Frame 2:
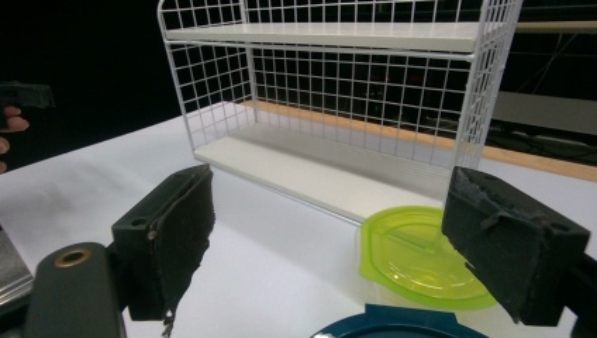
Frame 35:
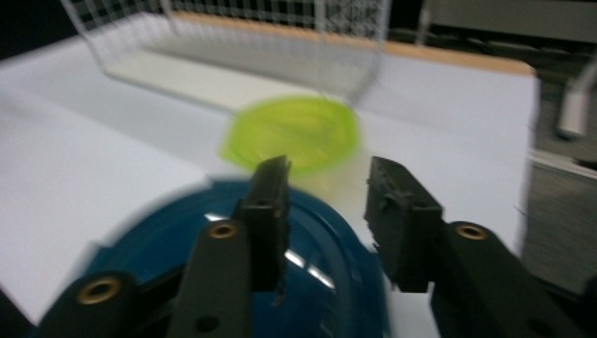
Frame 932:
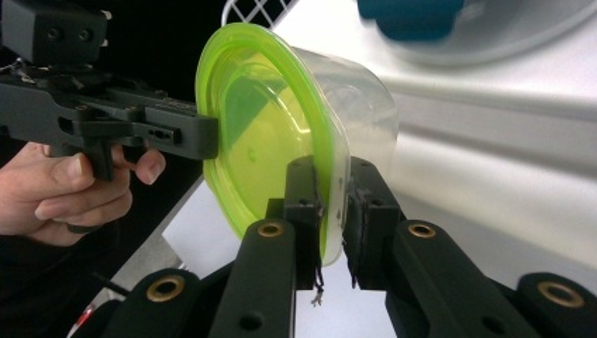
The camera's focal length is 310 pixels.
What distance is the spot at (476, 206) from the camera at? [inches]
Around 12.1 inches.
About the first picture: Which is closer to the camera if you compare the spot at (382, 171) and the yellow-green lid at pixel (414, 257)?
The yellow-green lid at pixel (414, 257).
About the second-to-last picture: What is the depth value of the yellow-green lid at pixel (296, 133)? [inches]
Around 9.9 inches.
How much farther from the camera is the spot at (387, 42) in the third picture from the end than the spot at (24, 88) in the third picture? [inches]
3.7 inches.
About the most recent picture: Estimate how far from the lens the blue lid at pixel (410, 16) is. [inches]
Around 5.4 inches.
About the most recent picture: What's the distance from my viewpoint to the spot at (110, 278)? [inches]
Around 51.7 inches.
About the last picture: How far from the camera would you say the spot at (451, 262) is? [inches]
Around 2.4 inches.
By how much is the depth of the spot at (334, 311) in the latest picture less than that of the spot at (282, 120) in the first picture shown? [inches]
11.9 inches.
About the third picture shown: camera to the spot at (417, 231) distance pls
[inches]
Around 2.8 inches.
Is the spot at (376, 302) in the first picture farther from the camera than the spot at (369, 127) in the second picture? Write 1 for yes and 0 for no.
0
